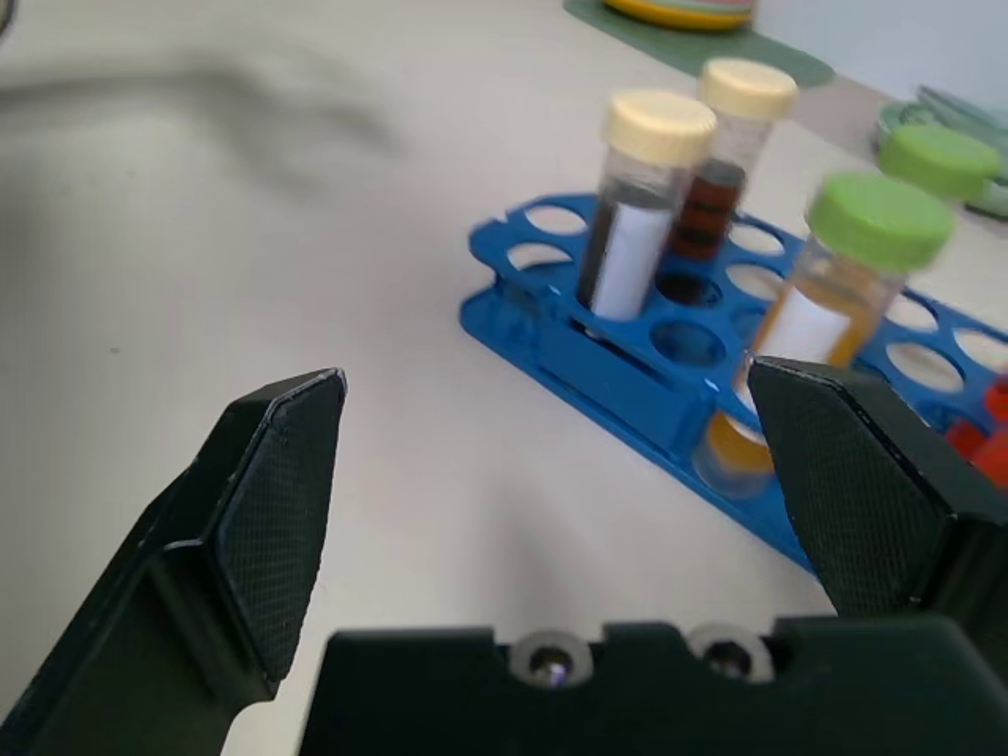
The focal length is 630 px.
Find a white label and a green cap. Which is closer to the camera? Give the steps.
White label: at (638, 232), depth ≈ 20.7 cm
Green cap: at (879, 221), depth ≈ 15.6 cm
Compare the depths: 15.6 < 20.7
Closer to the camera: green cap
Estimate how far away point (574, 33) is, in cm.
62.3
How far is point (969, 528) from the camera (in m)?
0.06
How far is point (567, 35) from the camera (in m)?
0.62
